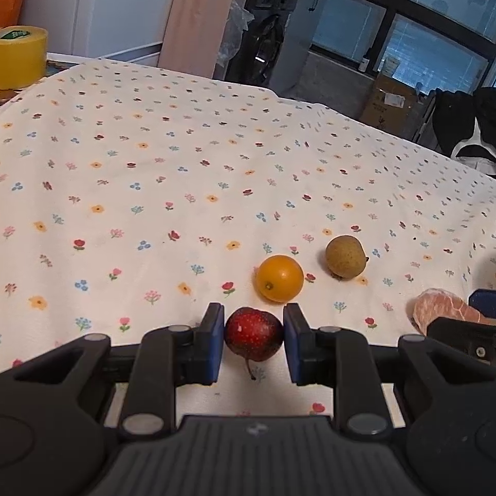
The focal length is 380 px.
To slide the small red fruit located at (252, 331) toward the brownish-green fruit located at (346, 259), which way should I push it, right or left, from the camera's view?
(A) right
(B) left
A
Suppose the picture is rotated 270 degrees counterclockwise. Is the flowered cloth located at (124, 197) then in the bottom or top half?
(A) bottom
(B) top
B
Which side of the brownish-green fruit located at (346, 259), right or left in the image, would need padding to protect it from a sideways knock against the small red fruit located at (252, 331)?
(A) left
(B) right
A
